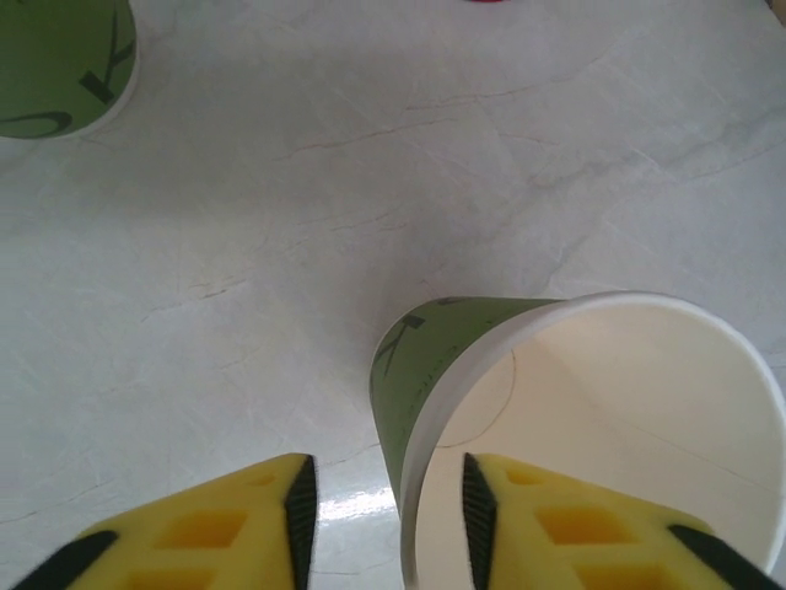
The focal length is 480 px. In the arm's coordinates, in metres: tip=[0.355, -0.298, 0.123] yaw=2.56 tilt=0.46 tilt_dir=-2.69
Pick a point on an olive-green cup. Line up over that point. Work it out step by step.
Olive-green cup: pixel (66, 49)
Going straight down, the gripper lands at: (390, 479)
Offset right in the picture ≈ -0.066 m
Offset up in the picture ≈ 0.091 m
Picture right, in the arm's axes = (cos(yaw), sin(yaw)) = (cos(2.56), sin(2.56)) = (-0.836, 0.549)
Picture up, in the arm's axes = (-sin(yaw), cos(yaw)) = (-0.549, -0.836)
Move = offset right × picture right + offset up × picture up = -0.066 × (-0.836, 0.549) + 0.091 × (-0.549, -0.836) = (0.005, -0.112) m
Goal = tip + move = (0.355, -0.298) + (0.005, -0.112) = (0.360, -0.410) m
Distance to move = √(0.005² + (-0.112)²) = 0.112 m
Lined up already (within 0.02 m)? 0.112 ≥ 0.02, so no
